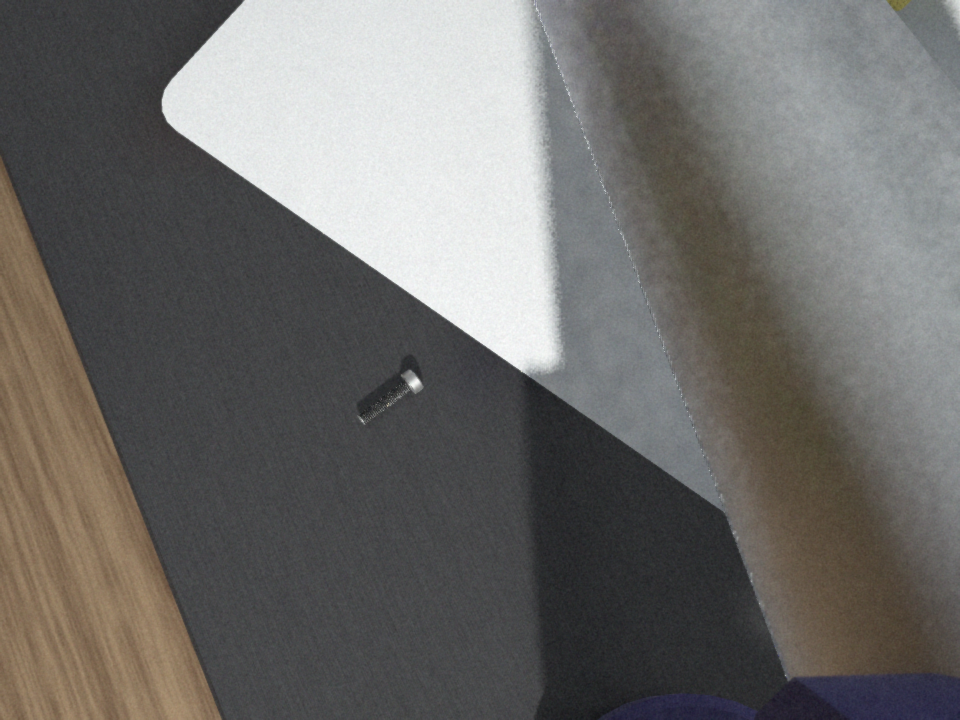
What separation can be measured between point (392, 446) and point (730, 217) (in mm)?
295

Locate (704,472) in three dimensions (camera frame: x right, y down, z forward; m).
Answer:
(0.087, 0.043, 0.432)

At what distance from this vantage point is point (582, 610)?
1.366ft

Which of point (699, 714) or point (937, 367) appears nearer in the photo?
point (937, 367)

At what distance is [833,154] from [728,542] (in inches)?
11.73

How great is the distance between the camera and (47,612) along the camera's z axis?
43.79 inches

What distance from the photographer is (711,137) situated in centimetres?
16.0

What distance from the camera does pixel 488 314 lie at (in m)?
0.450

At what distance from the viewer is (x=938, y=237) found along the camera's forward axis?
0.438ft

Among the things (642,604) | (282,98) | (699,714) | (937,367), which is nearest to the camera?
(937,367)

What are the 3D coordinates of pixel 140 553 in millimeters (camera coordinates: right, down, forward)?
(-343, 195, 1130)

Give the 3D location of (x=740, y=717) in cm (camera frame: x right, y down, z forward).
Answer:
(8.7, 11.9, 37.2)

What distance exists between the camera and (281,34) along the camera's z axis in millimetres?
487

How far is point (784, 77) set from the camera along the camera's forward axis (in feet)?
0.521

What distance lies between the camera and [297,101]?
1.567ft

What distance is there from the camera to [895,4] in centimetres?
48.7

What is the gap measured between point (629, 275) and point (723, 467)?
31.5cm

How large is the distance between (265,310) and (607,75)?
28.4 cm

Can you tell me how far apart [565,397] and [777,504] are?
1.016ft

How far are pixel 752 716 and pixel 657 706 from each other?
0.104ft

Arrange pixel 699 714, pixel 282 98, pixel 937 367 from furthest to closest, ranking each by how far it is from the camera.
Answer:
pixel 282 98 → pixel 699 714 → pixel 937 367

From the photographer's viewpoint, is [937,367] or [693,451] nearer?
[937,367]
